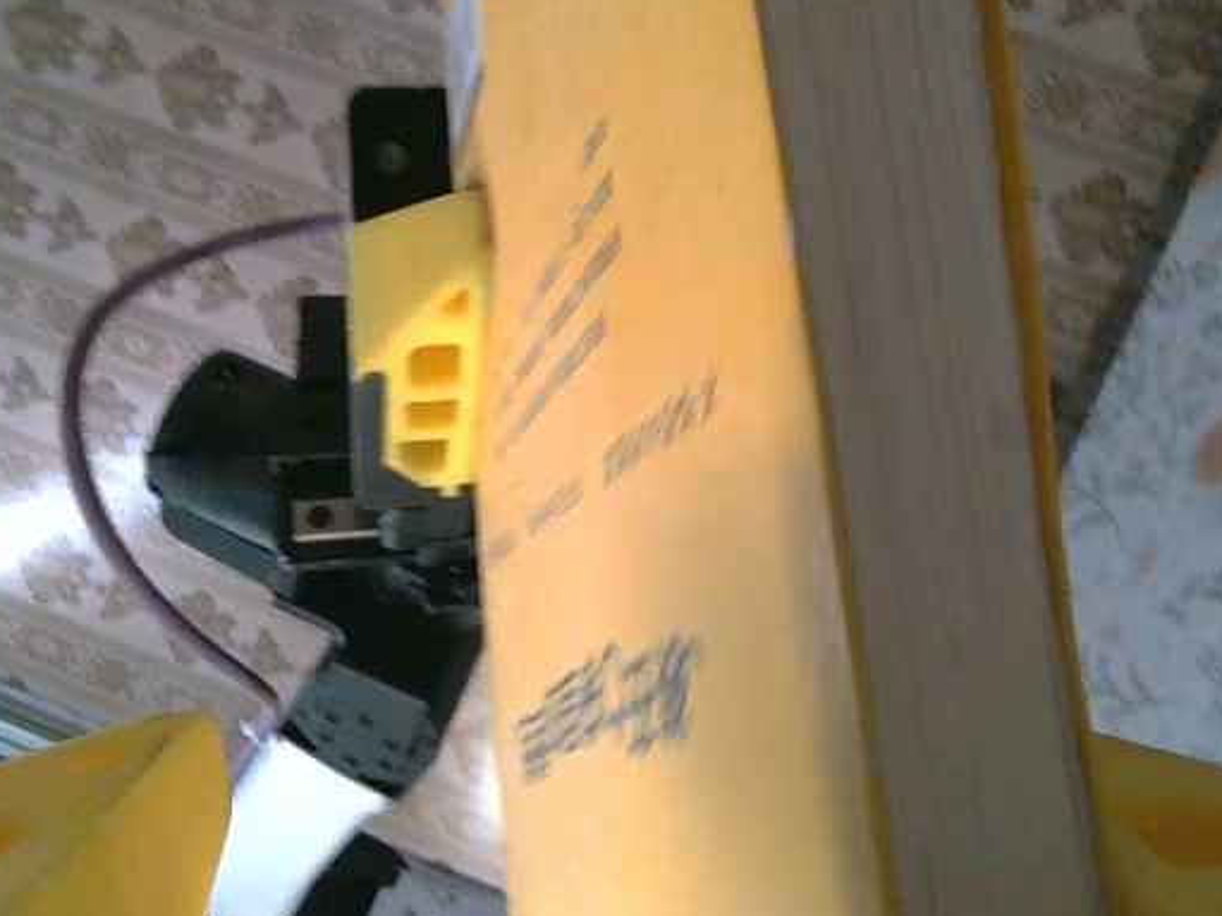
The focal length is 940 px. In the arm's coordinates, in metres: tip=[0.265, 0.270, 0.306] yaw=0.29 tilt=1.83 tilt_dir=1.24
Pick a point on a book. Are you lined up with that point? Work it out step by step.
Book: pixel (687, 536)
Where the gripper would land if lowered vertically: (643, 785)
Gap right in the picture ≈ 0.021 m
Gap up in the picture ≈ -0.023 m, ignoring height (the point only appears above the landing spot because of the viewpoint)
Picture right, in the arm's axes = (cos(yaw), sin(yaw)) = (cos(0.29), sin(0.29)) = (0.958, 0.286)
Picture up, in the arm's axes = (-sin(yaw), cos(yaw)) = (-0.286, 0.958)
Move = gap right × picture right + gap up × picture up = 0.021 × (0.958, 0.286) + (-0.023) × (-0.286, 0.958) = (0.027, -0.016) m
Goal = tip + move = (0.265, 0.270) + (0.027, -0.016) = (0.292, 0.254) m
Length of the move = √(0.027² + (-0.016)²) = 0.031 m
Lined up (within 0.02 m)? 0.031 ≥ 0.02, so no
